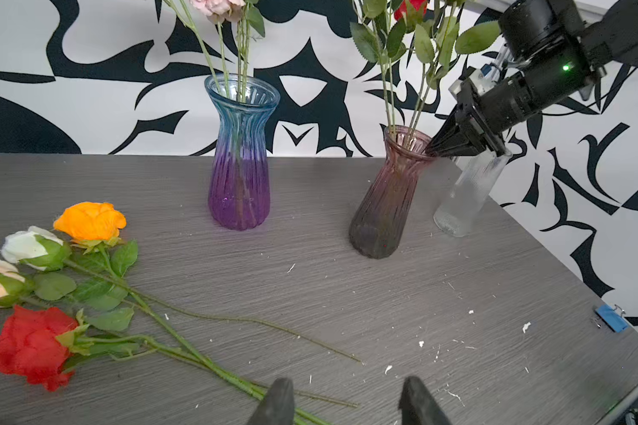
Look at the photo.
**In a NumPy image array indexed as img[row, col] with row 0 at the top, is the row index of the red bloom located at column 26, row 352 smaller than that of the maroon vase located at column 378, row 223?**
no

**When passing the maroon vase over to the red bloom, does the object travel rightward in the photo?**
no

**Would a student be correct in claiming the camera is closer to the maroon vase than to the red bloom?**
no

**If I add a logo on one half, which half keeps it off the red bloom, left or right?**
right

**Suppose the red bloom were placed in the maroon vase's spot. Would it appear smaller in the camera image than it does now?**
yes

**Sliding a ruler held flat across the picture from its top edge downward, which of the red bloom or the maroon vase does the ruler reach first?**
the maroon vase

